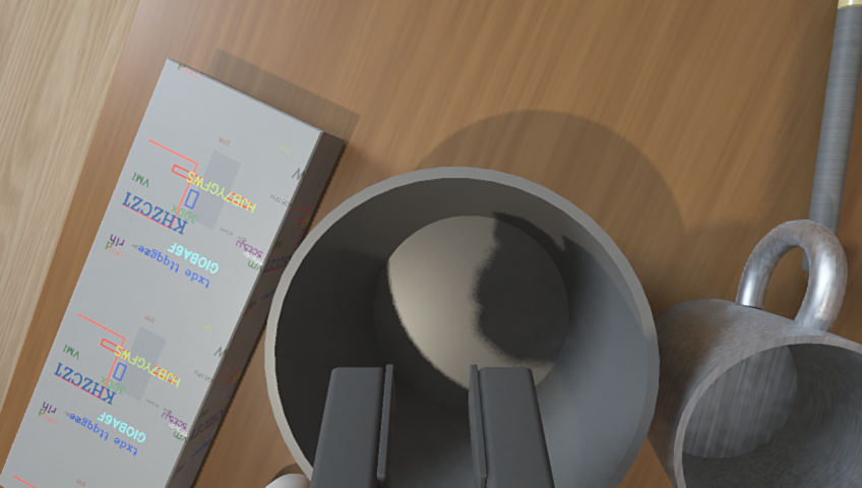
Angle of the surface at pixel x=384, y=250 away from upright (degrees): 16
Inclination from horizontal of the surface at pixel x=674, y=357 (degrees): 88
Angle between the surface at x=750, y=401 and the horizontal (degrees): 0
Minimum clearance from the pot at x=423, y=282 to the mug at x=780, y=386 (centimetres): 1.0
